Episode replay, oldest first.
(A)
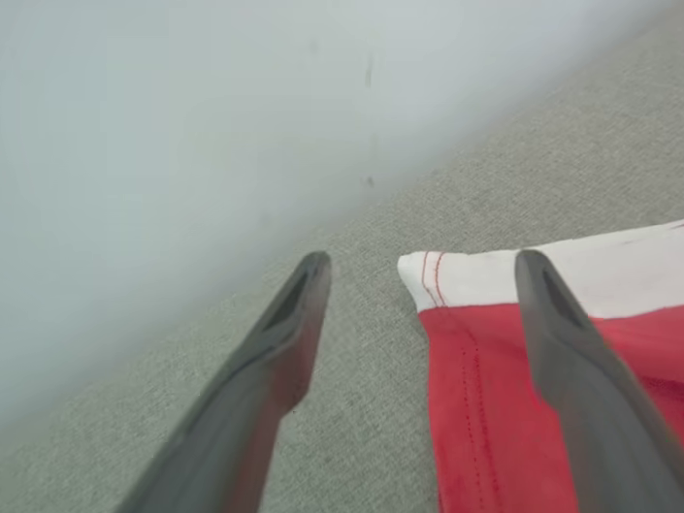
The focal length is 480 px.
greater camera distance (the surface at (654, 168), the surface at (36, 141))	the surface at (36, 141)
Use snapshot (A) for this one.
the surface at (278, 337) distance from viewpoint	8.6 cm
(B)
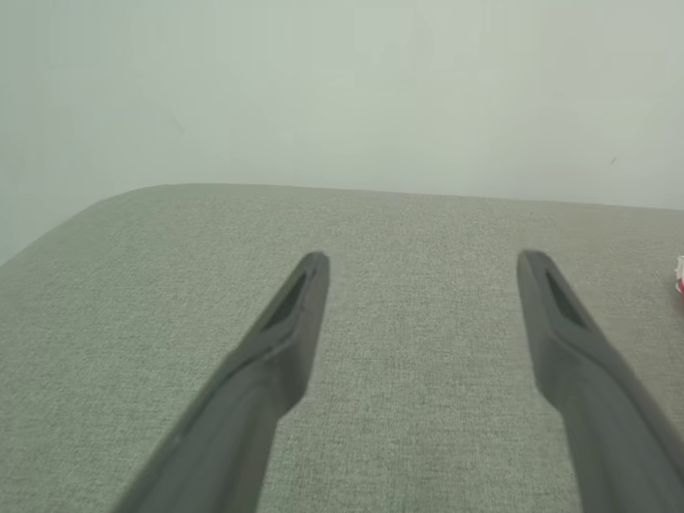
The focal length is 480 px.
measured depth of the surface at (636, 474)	5.6 cm
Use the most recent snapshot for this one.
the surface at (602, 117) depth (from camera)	56.0 cm
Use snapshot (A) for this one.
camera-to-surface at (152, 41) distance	28.4 cm
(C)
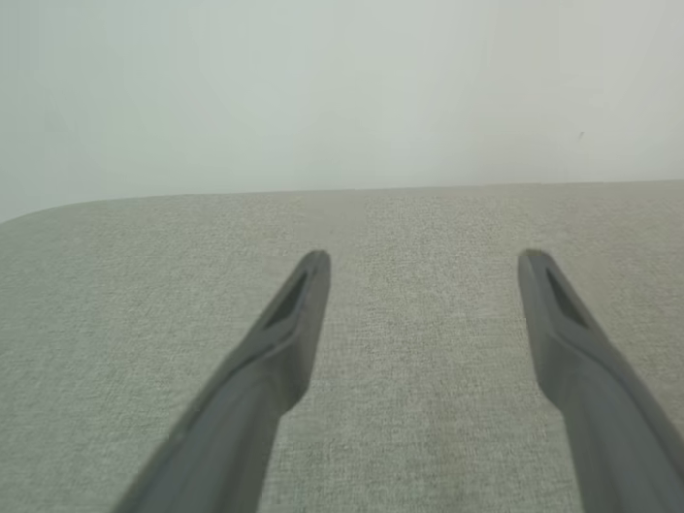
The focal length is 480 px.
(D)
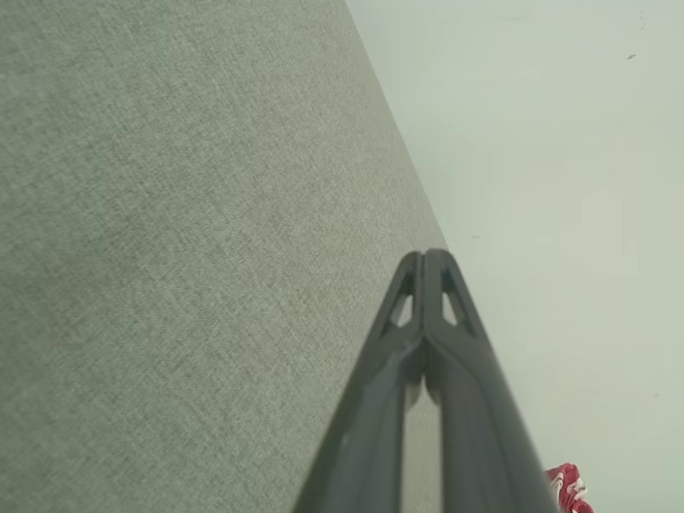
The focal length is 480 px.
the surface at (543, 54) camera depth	42.9 cm
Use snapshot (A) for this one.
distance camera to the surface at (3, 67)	26.1 cm
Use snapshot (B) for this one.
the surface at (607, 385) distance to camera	6.7 cm
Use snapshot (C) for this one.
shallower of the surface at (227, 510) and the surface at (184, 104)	the surface at (227, 510)
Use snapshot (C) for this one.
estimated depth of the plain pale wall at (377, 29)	48.7 cm
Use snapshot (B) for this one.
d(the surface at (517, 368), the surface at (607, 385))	19.3 cm
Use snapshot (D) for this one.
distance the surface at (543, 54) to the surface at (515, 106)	5.5 cm
